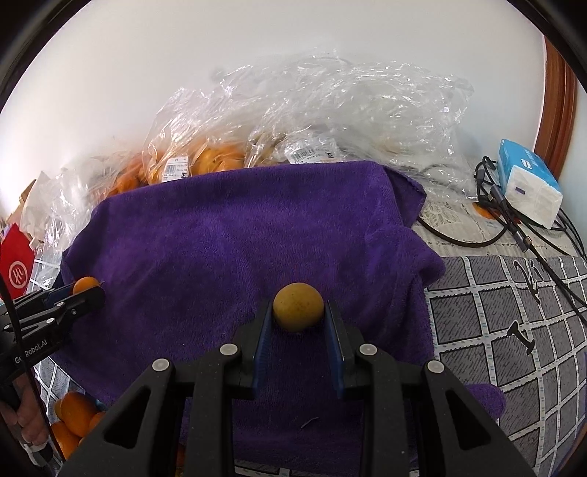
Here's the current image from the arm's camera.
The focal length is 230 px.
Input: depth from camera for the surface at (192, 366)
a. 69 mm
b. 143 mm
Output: a
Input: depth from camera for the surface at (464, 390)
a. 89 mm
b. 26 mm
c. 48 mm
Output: c
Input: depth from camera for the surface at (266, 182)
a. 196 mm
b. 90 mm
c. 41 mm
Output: a
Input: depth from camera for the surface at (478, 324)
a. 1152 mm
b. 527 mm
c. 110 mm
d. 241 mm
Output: c
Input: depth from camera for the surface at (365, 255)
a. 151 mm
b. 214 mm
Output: a
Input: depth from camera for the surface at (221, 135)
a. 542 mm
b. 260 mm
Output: b
